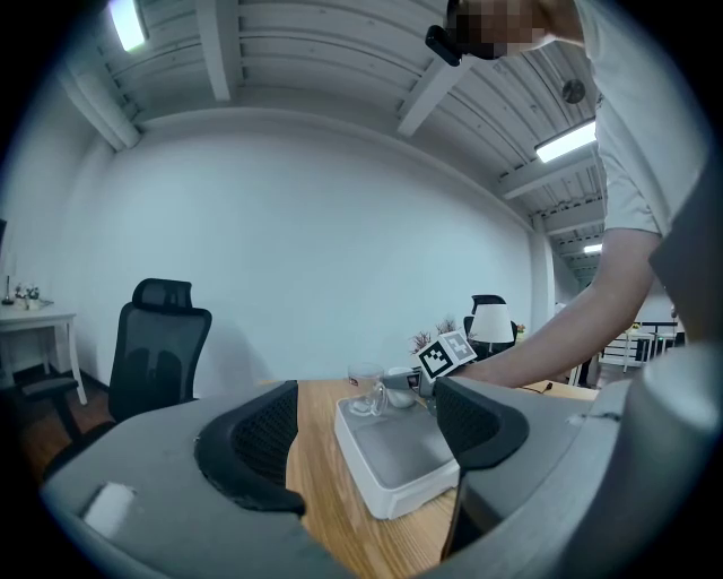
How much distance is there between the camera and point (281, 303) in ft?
3.430

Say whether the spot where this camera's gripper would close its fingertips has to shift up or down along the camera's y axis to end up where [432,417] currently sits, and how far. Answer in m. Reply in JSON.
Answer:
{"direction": "down", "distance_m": 0.232}

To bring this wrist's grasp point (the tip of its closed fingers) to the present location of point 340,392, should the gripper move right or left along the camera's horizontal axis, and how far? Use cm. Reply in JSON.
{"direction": "left", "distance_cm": 9.6}

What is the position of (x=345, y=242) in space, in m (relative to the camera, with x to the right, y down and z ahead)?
(-0.146, -0.341, 1.197)

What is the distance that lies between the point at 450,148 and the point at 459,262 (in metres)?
1.321

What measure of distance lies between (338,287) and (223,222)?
941mm

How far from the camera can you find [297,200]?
43.15 inches

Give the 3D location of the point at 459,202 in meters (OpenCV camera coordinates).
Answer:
(1.020, -0.947, 1.605)

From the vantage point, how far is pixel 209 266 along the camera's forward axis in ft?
2.927

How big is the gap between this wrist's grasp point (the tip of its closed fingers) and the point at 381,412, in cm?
29.5

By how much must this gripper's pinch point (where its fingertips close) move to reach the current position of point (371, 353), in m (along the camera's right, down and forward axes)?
(0.034, 0.420, 1.113)

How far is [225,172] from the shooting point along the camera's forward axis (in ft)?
3.005

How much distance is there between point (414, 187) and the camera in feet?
4.648

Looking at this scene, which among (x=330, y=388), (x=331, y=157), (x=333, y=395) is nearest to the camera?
(x=333, y=395)

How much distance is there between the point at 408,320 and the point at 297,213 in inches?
45.74

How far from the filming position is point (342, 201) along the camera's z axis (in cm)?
120.2

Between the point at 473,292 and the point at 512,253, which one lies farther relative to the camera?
the point at 512,253

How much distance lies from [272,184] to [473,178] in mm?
2070

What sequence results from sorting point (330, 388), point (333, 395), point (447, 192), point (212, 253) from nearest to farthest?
point (333, 395) → point (330, 388) → point (212, 253) → point (447, 192)

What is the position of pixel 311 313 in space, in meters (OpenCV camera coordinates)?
(-0.361, 0.160, 1.103)

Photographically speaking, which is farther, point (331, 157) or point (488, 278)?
point (488, 278)

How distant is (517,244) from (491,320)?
2.391 metres

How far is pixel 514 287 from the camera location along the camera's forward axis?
6.316 ft

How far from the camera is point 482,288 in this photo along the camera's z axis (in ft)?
5.445

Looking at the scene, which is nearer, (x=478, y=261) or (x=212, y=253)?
(x=212, y=253)

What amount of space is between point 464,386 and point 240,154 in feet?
5.758

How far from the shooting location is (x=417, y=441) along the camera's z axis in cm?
24.0
